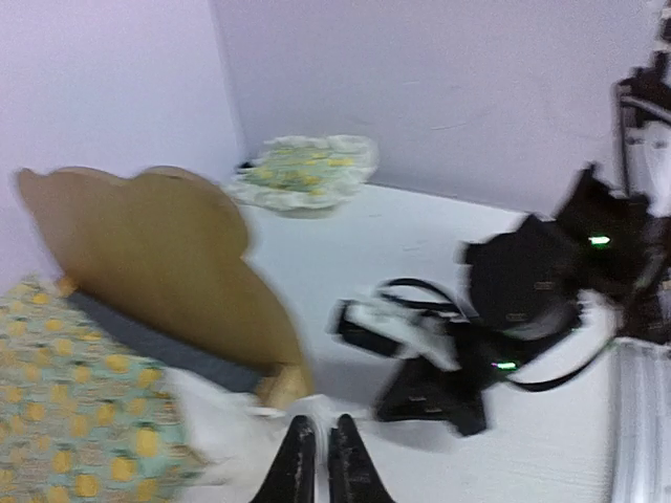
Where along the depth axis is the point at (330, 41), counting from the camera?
57.3 centimetres
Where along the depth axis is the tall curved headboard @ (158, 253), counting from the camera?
24.7 centimetres
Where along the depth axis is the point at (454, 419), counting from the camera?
23.9 centimetres
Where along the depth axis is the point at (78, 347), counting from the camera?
27.6 centimetres
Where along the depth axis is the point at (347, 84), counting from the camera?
61.2 centimetres
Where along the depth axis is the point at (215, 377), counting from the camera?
29.4 centimetres
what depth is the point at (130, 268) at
28.5 centimetres
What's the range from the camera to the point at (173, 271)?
25.4 centimetres
